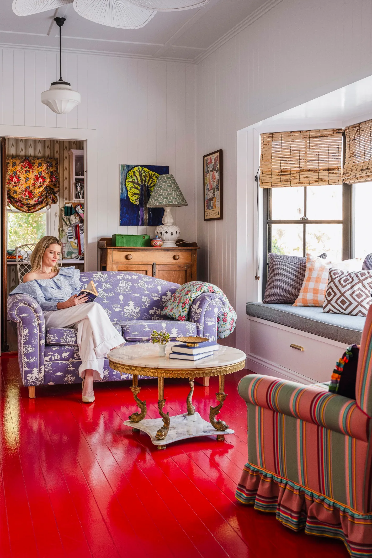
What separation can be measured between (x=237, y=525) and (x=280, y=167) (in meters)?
3.45

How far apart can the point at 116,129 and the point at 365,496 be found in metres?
4.67

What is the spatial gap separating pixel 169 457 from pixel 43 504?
2.46 ft

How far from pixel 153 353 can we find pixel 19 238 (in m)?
5.31

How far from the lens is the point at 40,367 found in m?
3.93

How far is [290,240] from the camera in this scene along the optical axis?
497 cm

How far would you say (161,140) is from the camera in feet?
19.3

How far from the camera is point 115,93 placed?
567 cm

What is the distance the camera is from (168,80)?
5.85 meters

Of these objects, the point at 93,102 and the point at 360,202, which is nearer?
the point at 360,202

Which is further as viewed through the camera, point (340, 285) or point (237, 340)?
point (237, 340)

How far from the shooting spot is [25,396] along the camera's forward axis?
401 centimetres

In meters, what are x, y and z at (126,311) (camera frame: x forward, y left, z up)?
(4.73, 0.52, -0.29)

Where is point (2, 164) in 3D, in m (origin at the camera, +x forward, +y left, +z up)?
(5.49, 1.87, 1.16)

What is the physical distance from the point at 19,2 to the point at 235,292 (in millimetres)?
3078

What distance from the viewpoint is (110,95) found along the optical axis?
5657 mm

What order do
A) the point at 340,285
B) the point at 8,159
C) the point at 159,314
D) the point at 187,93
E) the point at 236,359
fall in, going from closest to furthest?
the point at 236,359 → the point at 340,285 → the point at 159,314 → the point at 187,93 → the point at 8,159

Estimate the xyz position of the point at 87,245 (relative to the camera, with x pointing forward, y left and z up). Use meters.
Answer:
(5.66, 1.03, 0.35)

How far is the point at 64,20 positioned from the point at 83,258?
11.2ft

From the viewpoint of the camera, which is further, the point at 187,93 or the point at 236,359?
the point at 187,93

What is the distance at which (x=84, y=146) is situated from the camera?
569cm

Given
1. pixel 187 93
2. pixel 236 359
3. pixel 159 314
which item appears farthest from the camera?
pixel 187 93

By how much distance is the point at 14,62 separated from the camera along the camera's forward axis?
5362 millimetres
